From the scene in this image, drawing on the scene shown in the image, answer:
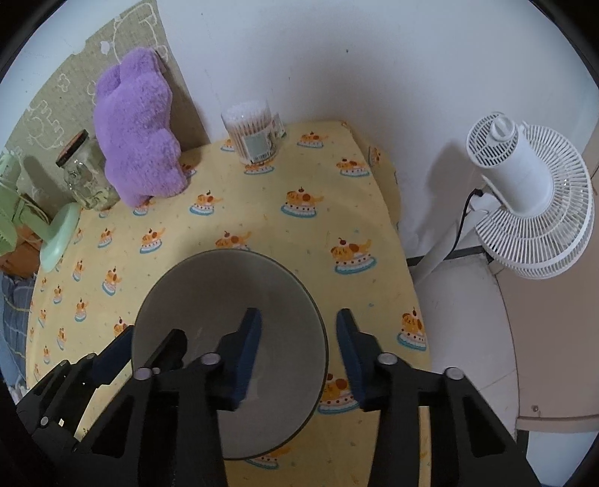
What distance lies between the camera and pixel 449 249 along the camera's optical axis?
401mm

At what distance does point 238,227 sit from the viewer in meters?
0.232

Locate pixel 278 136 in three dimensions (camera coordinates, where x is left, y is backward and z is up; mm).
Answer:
(24, -267, 154)

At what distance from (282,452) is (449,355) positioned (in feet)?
2.998

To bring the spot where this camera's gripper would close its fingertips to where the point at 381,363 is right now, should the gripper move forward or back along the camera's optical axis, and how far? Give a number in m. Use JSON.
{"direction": "back", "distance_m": 0.056}

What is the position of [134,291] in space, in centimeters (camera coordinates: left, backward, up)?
(18.8, -21.5, -3.9)

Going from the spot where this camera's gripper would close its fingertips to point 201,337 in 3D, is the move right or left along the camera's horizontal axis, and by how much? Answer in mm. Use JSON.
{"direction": "left", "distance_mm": 70}

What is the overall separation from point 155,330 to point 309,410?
10.9cm

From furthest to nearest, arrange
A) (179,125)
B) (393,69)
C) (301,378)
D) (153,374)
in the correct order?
(179,125) → (393,69) → (301,378) → (153,374)

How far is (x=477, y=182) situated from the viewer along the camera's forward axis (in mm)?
284

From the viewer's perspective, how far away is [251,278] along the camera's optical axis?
0.454 feet

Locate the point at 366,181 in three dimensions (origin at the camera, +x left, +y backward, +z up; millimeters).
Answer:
(-78, -242, 85)

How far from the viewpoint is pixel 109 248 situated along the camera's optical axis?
25.1 centimetres

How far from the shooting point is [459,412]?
4.5cm

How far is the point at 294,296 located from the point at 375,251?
4.30 inches

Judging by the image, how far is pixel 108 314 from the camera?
0.675ft

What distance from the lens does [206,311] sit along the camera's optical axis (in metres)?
0.148

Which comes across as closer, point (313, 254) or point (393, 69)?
point (313, 254)

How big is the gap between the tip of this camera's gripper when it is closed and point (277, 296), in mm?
19

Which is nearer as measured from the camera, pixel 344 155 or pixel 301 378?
pixel 301 378

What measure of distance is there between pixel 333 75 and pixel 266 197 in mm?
209

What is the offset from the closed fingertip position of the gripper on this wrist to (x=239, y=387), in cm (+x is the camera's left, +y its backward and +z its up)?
(2.1, 5.9, -0.9)

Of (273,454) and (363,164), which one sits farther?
(363,164)

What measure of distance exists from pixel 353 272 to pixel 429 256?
0.375 metres

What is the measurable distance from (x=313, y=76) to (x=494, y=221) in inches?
14.78

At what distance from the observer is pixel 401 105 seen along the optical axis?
0.947 ft

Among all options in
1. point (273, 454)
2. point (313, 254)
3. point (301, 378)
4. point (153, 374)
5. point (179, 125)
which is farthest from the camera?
point (179, 125)
